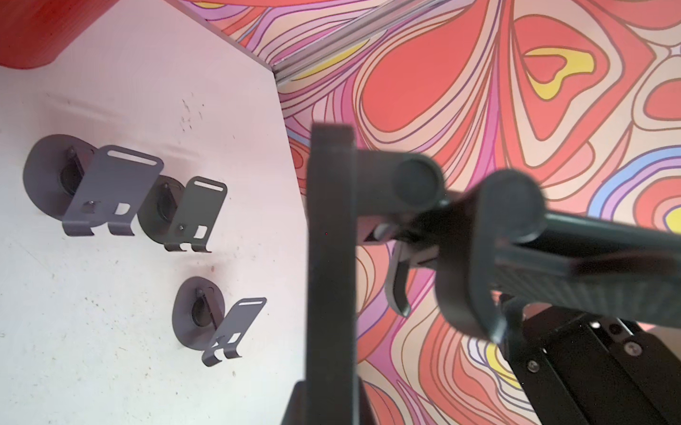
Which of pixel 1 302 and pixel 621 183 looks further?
pixel 621 183

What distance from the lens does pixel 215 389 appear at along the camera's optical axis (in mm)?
384

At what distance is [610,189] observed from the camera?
0.583m

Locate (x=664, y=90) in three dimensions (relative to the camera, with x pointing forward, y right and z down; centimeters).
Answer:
(55.9, 51.3, -18.2)

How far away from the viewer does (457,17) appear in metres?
0.669

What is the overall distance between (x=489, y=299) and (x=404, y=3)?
0.752 metres

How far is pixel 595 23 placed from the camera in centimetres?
59.2

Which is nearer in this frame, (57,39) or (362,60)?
(57,39)

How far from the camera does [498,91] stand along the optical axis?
2.106 ft

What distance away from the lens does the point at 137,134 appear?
365 mm

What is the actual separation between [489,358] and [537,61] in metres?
0.535

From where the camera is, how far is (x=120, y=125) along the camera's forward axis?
0.347 meters

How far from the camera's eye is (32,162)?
0.259 metres

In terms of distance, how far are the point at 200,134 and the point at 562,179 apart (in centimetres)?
62.2

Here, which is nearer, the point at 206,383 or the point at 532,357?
the point at 532,357

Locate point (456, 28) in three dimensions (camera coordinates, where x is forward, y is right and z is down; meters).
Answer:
(0.670, 0.228, -0.344)

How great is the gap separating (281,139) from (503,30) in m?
0.475

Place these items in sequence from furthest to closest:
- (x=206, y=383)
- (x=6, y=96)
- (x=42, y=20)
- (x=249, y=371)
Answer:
(x=249, y=371) > (x=206, y=383) > (x=6, y=96) > (x=42, y=20)

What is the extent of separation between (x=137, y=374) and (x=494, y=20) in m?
0.781

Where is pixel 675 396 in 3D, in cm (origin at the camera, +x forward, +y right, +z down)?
(15.9, 15.4, 8.0)

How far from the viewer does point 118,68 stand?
1.186 feet

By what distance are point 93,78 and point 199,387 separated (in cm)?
35.1

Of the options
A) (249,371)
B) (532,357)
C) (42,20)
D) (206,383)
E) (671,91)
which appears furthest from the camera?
(671,91)
